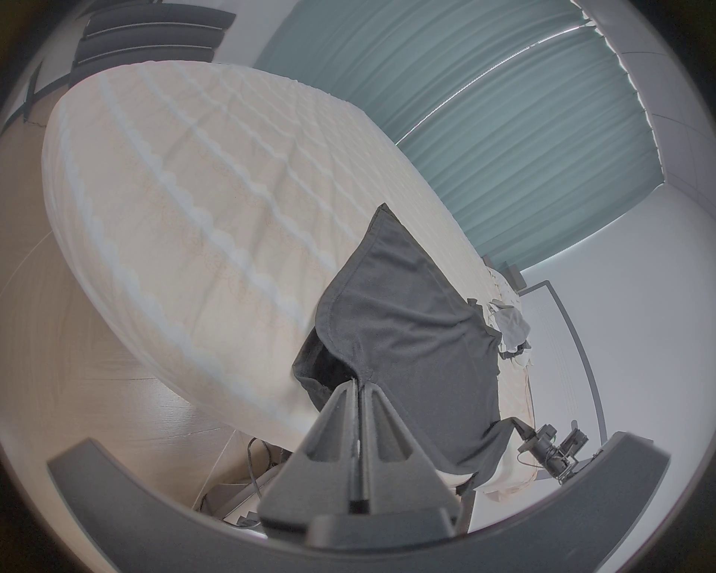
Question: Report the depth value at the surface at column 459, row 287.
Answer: 547 millimetres

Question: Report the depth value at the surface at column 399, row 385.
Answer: 201 millimetres

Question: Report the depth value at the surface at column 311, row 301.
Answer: 179 millimetres

